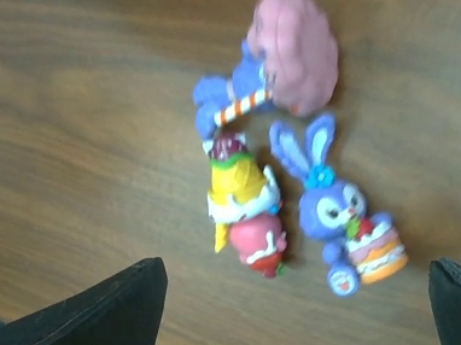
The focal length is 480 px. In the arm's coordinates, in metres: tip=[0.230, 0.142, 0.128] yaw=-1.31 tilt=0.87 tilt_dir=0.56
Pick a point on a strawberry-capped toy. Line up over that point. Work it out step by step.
Strawberry-capped toy: pixel (245, 191)
Spot straight below the gripper: (353, 238)
Gap right in the image ~ -0.057 m
Gap up in the image ~ 0.022 m
Image right, in the arm's axes = (cos(yaw), sin(yaw)) = (cos(-1.31), sin(-1.31)) = (0.258, -0.966)
Image up, in the arm's axes = (-sin(yaw), cos(yaw)) = (0.966, 0.258)
Move = gap right * image right + gap up * image up = -0.057 * (0.258, -0.966) + 0.022 * (0.966, 0.258) = (0.007, 0.061) m
Goal = tip + move = (0.230, 0.142) + (0.007, 0.061) = (0.237, 0.203) m
Length of the move = sqrt(0.007**2 + 0.061**2) = 0.061 m
Lined up already (within 0.02 m)? 0.061 >= 0.02, so no
